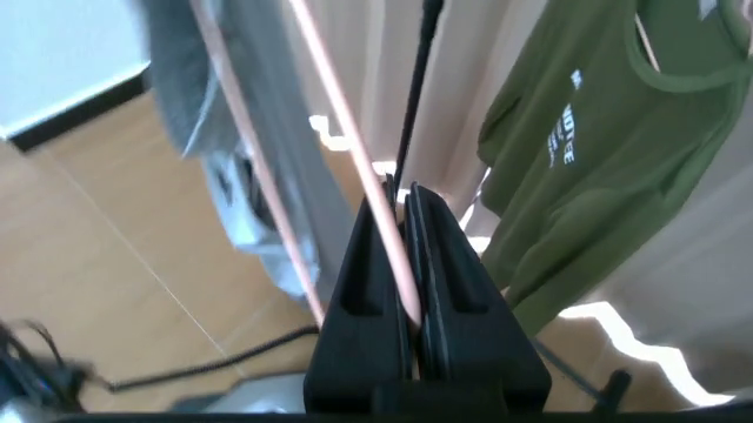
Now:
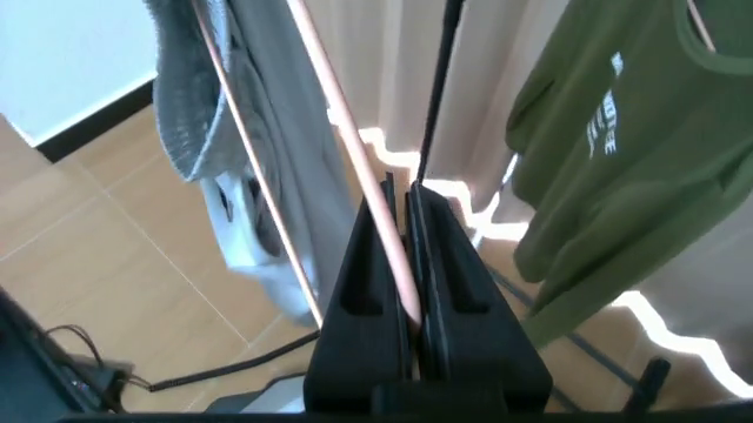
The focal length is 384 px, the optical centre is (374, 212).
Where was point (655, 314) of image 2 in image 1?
[623, 323]
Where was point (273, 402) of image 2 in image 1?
[240, 403]
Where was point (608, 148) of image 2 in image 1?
[567, 158]
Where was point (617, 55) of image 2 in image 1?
[576, 72]
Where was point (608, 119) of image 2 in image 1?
[567, 131]
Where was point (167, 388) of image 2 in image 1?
[131, 387]
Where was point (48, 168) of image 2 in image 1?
[20, 160]
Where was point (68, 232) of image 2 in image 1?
[36, 225]
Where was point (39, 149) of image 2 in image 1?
[12, 141]
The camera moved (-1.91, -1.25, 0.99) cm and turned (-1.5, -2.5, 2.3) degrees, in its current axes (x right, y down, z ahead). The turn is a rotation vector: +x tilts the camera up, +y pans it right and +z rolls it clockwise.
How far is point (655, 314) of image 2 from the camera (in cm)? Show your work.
Same point in image 1: (623, 323)
Lens distortion: small
Without the rotation = (623, 323) rotated by (1.5, 2.5, -2.3) degrees = (650, 305)
Parallax in y = 305 − 314 = -9 px, too small to triangulate
Depth ≈ 99.1 cm
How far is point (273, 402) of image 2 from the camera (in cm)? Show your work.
Same point in image 1: (240, 403)
Lens distortion: small
Without the rotation = (240, 403) rotated by (1.5, 2.5, -2.3) degrees = (267, 393)
Parallax in y = 393 − 402 = -9 px, too small to triangulate
Depth ≈ 76.6 cm
